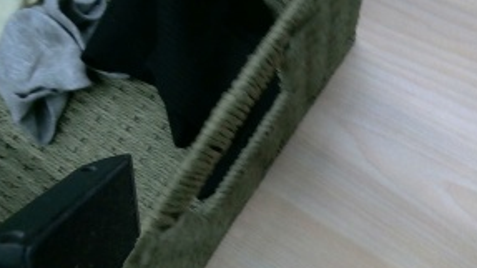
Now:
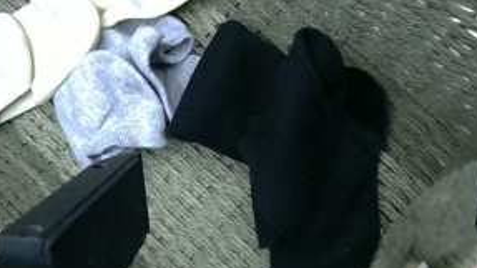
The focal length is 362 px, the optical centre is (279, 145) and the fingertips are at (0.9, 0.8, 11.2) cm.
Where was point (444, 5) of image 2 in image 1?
out of view
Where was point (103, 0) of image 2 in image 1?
out of view
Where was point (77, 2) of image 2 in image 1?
out of view
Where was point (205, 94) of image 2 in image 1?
[110, 24]
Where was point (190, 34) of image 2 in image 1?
out of view
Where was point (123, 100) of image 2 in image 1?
[48, 54]
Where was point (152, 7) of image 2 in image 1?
out of view
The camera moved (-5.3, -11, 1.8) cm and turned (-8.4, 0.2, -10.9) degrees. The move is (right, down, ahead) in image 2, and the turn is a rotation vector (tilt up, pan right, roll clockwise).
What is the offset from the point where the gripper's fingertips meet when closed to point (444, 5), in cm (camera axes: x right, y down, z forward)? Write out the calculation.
Match in image 1: out of view, so can't triangulate
Estimated depth ~ 15.4 cm
Right of the camera = (x - centre x) * depth / focal length = (444 - 279) * 15.4 / 362 = 7.0 cm
Down from the camera = (y - centre y) * depth / focal length = (5 - 145) * 15.4 / 362 = -6.0 cm
Offset = (right, down, depth) - fingertips = (7.0, -6.0, 15.4) - (0.9, 0.8, 11.2) = (6.1, -6.8, 4.2) cm
Is that point where the fingertips would close? no
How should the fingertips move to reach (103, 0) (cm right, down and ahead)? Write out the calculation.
Match in image 1: out of view, so can't triangulate
Estimated depth ~ 25.3 cm
Right of the camera = (x - centre x) * depth / focal length = (103 - 279) * 25.3 / 362 = -12.3 cm
Down from the camera = (y - centre y) * depth / focal length = (0 - 145) * 25.3 / 362 = -10.1 cm
Offset = (right, down, depth) - fingertips = (-12.3, -10.1, 25.3) - (0.9, 0.8, 11.2) = (-13.2, -10.9, 14.1) cm
Is that point where the fingertips would close? no
